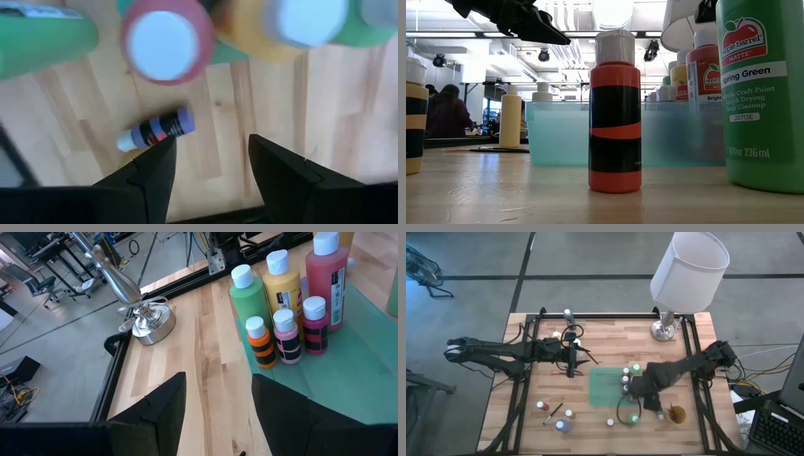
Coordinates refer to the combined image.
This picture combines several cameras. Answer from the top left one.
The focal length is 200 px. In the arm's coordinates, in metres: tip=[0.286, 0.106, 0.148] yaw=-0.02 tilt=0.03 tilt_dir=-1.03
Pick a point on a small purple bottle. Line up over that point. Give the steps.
Small purple bottle: pixel (157, 132)
Going straight down, the gripper lands at: (204, 77)
Offset right in the picture: about -0.060 m
Offset up in the picture: about -0.062 m
Picture right, in the arm's axes = (cos(yaw), sin(yaw)) = (cos(-0.02), sin(-0.02)) = (1.000, -0.020)
Picture up, in the arm's axes = (-sin(yaw), cos(yaw)) = (0.020, 1.000)
Move = offset right * picture right + offset up * picture up = -0.060 * (1.000, -0.020) + (-0.062) * (0.020, 1.000) = (-0.061, -0.061) m
Target = tip + move = (0.286, 0.106) + (-0.061, -0.061) = (0.225, 0.045) m
Distance to move = sqrt((-0.061)^2 + (-0.061)^2) = 0.086 m
Lined up to begin with (within 0.02 m)? 0.086 >= 0.02, so no
